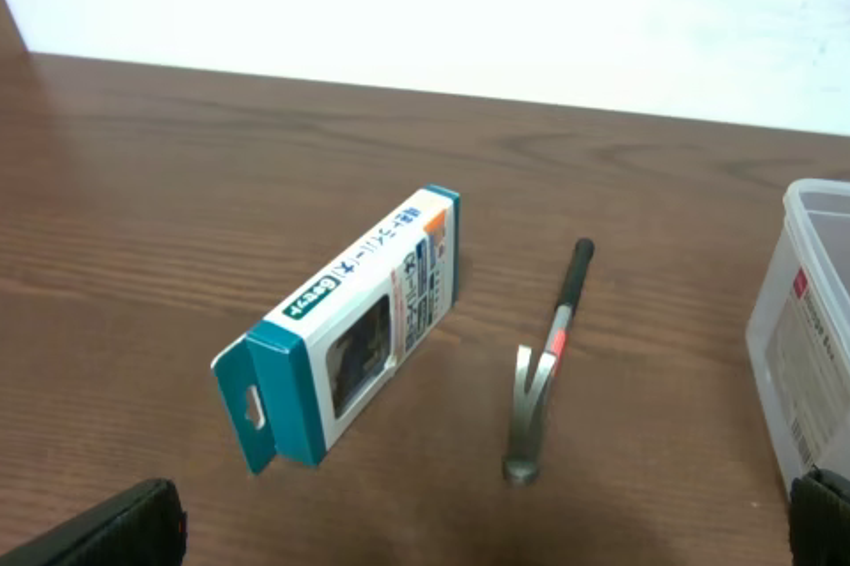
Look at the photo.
Q1. I need to center on the box seen at x=301, y=372. Shift left or right?
A1. left

Q2. How far in front of the end effector tip, along its axis, is the box seen at x=301, y=372, in inches?
A2. 4.6 inches

